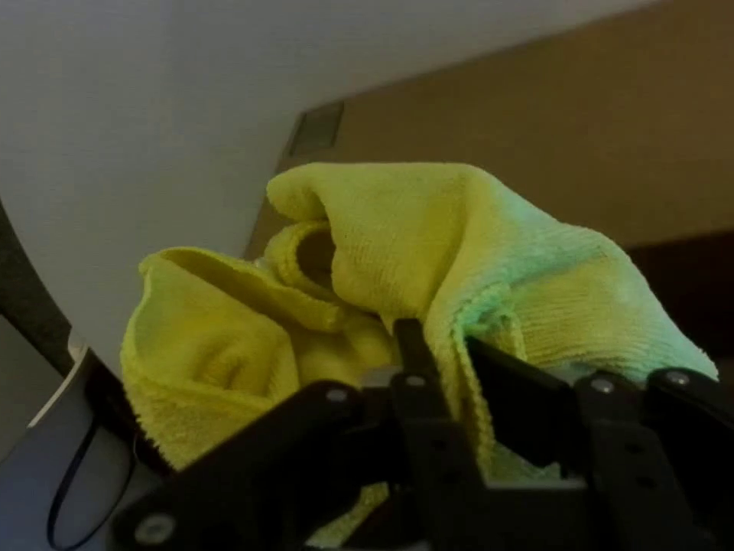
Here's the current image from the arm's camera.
camera to the towel at [391, 222] distance pls
(Unit: inches) No need to be exact. -> 7 inches
Using depth, how far is pixel [637, 345] from pixel [547, 23]? (Unit: inches) No need to be exact. -> 15 inches
Along the viewing direction, how far away is pixel [637, 345]? (Unit: inches) No need to be exact. -> 6 inches
What's the additional depth of pixel [232, 86] compared with pixel [506, 339]? (Unit: inches) No need to be exact. -> 14 inches
So how far away from us is pixel [512, 262] in this picture? (Unit: inches) No need to be exact. -> 6 inches
Give the depth of pixel [593, 461] relative to the camera. (Unit: inches) No need to be exact. -> 4 inches
Find the distance between pixel [547, 23] and the camera. (Unit: inches) No need to be exact. -> 18 inches
